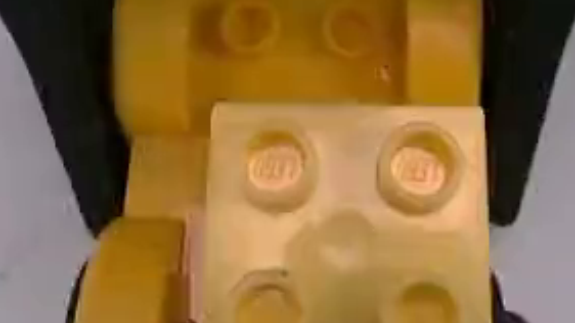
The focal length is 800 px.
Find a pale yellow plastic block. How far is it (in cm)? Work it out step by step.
Location: (340, 309)
Edge pixels: (197, 314), (490, 314)
Size in pixels = 490 - 197 = 293 px
Real size ≈ 3.2 cm
Distance from the camera = focal length × real size / size in pixels = 800 × 3.2 / 293 = 8.7 cm
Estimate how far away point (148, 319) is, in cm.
10.2
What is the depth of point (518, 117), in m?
0.120
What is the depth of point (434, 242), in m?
0.089
